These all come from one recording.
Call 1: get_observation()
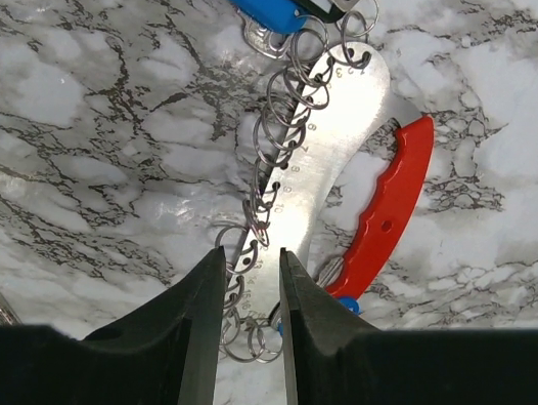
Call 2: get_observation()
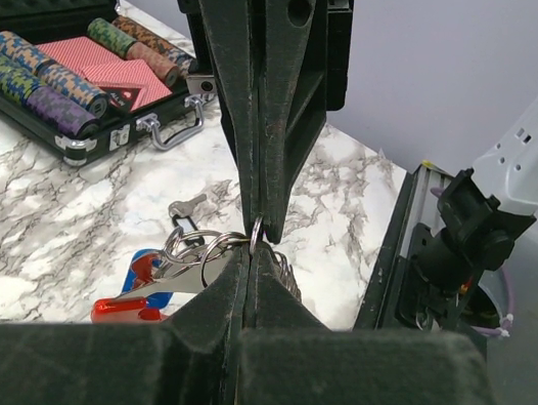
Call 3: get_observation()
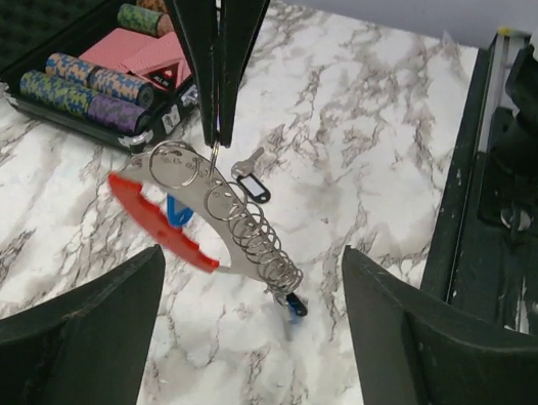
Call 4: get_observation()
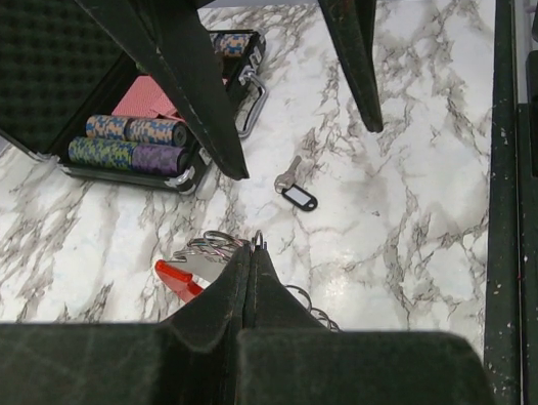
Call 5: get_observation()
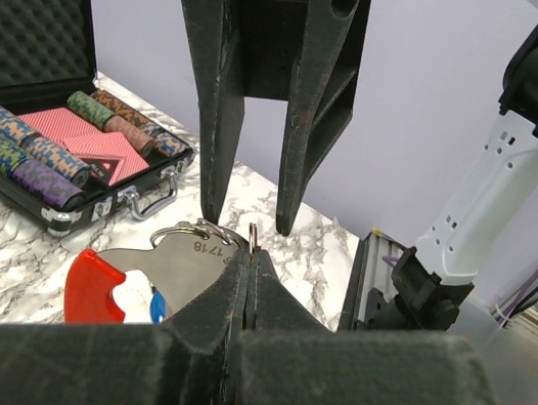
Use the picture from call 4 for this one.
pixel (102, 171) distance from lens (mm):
511
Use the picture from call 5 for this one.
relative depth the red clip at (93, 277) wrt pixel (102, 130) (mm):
-432
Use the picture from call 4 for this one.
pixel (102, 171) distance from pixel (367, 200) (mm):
330
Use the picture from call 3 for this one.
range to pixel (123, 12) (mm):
592
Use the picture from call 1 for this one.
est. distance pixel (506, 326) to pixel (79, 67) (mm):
339
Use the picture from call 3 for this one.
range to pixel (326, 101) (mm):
540
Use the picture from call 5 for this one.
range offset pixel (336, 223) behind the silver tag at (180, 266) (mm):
623
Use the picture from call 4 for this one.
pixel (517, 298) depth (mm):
349
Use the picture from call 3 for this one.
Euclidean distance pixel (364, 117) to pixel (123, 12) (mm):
387
